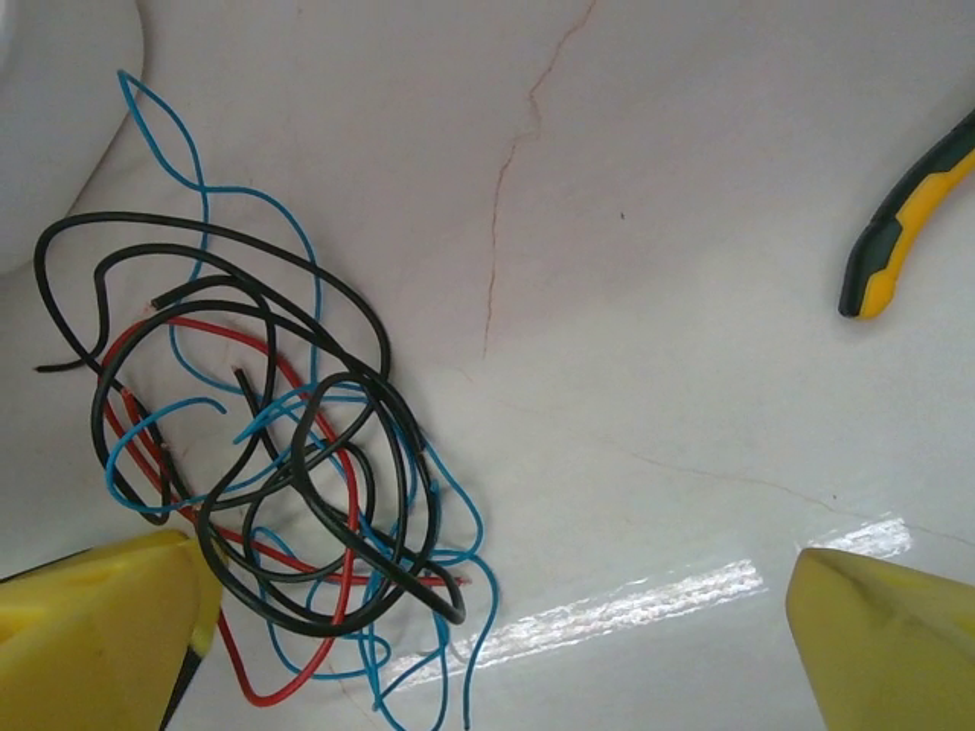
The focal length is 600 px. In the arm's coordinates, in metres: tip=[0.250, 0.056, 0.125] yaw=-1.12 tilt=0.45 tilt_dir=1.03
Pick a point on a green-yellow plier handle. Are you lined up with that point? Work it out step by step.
Green-yellow plier handle: at (907, 235)
Spot straight below the gripper: (575, 436)
Gap right in the image ≈ 0.089 m
Gap up in the image ≈ 0.064 m
Image right, in the arm's axes = (cos(yaw), sin(yaw)) = (cos(-1.12), sin(-1.12)) = (0.436, -0.900)
Image up, in the arm's axes = (-sin(yaw), cos(yaw)) = (0.900, 0.436)
Move = gap right × image right + gap up × image up = 0.089 × (0.436, -0.900) + 0.064 × (0.900, 0.436) = (0.096, -0.052) m
Target = tip + move = (0.250, 0.056) + (0.096, -0.052) = (0.346, 0.004) m
Length of the move = √(0.096² + (-0.052)²) = 0.109 m
Lined up (within 0.02 m)? 0.109 ≥ 0.02, so no
